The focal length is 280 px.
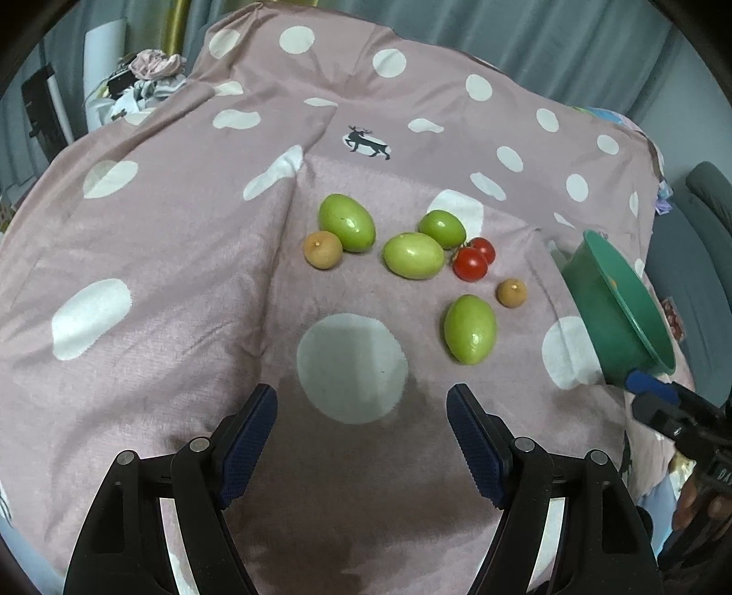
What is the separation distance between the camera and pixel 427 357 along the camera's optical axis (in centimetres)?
18.0

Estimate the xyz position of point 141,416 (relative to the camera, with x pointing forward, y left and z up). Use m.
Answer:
(0.088, 0.096, -0.045)

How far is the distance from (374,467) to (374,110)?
0.561 m

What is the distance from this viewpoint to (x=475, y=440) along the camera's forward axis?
0.081 m

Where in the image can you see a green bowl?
[613,311]

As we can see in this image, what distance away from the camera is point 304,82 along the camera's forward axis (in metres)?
0.404

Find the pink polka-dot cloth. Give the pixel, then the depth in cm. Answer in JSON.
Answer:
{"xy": [184, 274], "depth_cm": 15.5}

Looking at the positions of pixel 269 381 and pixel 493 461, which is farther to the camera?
pixel 269 381

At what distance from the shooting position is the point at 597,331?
20.7cm

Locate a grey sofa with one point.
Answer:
(700, 256)

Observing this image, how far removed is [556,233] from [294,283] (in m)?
0.402

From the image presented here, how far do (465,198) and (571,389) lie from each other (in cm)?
21.4

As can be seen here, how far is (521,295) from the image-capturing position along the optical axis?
0.220m

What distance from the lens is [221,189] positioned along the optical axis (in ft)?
0.695

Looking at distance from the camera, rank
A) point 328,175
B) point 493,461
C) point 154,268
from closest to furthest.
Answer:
point 493,461 < point 154,268 < point 328,175

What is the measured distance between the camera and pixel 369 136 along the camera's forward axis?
0.355 metres

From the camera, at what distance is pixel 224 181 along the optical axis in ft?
0.715

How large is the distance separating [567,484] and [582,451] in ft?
0.473

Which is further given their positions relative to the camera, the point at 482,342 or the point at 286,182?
the point at 286,182

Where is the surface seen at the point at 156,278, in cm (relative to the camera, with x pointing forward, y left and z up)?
(14.8, 13.6, 2.3)
